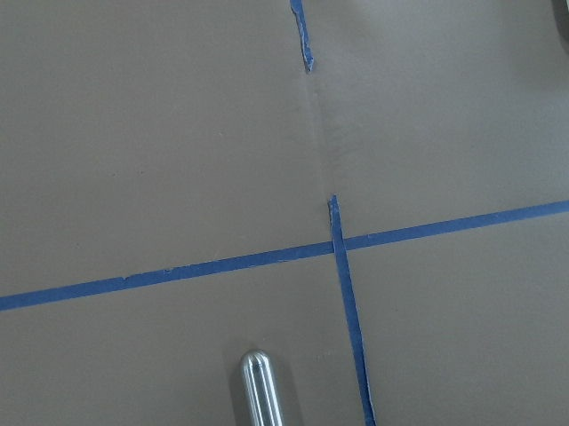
The depth of pixel (214,261) is 318 mm.
The 3D distance between pixel (538,318) and pixel (265,376) comes to 236 mm.
The camera is separated from pixel (475,351) by 339 mm.
The scene depth at pixel (329,43) is 350 mm.
The picture puts pixel (538,318) at a depth of 350 mm.
The depth of pixel (214,82) is 332 mm.
From where the picture was taken, pixel (320,266) is about 329 mm away.
